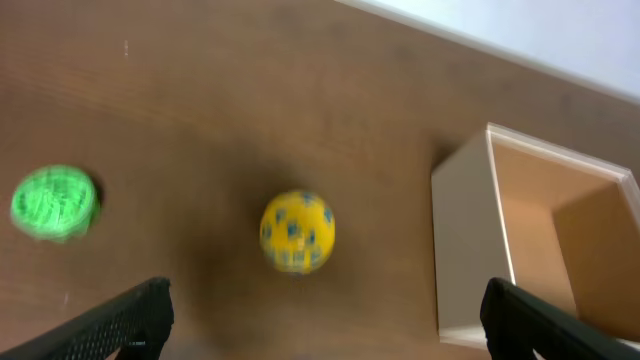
**Question:** In the picture, if the green ridged round toy slid a little to the right, would the sideways gap between the green ridged round toy and the smooth yellow ball widen? Format: JSON
**Answer:** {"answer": "no"}

**Question:** To separate the green ridged round toy from the smooth yellow ball by inserting the gripper between them, on which side of the green ridged round toy does it enter in the image, left or right? Format: JSON
**Answer:** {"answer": "right"}

